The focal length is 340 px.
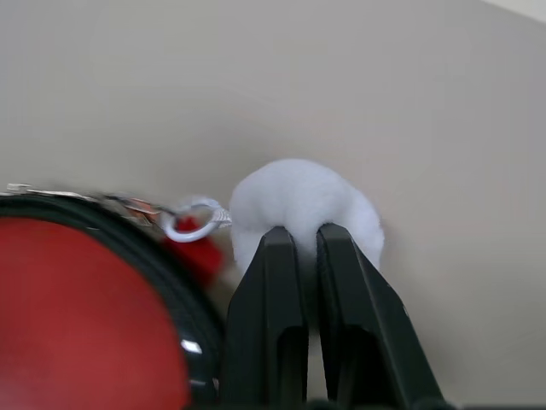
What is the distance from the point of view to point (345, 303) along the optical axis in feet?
0.206

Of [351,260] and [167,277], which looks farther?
[167,277]

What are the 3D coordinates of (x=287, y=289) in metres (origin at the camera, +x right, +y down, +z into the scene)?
(0.003, 0.017, 0.066)

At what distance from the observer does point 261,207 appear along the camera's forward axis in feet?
0.322

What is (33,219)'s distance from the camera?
5.72 inches

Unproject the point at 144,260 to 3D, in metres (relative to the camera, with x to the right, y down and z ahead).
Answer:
(-0.051, 0.023, 0.132)

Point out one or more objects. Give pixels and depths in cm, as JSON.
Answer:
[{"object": "white pom-pom", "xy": [299, 192], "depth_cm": 9.2}]

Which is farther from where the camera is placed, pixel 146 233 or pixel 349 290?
pixel 146 233

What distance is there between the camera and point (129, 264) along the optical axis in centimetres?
13.6

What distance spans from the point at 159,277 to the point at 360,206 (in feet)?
0.266

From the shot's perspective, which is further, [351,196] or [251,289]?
[351,196]

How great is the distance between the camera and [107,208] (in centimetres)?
14.8

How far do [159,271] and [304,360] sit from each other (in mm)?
83

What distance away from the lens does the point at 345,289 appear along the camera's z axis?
65mm

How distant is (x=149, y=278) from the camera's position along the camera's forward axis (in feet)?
0.433

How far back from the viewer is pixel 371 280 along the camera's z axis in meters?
0.069

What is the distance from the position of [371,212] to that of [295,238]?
0.121 feet
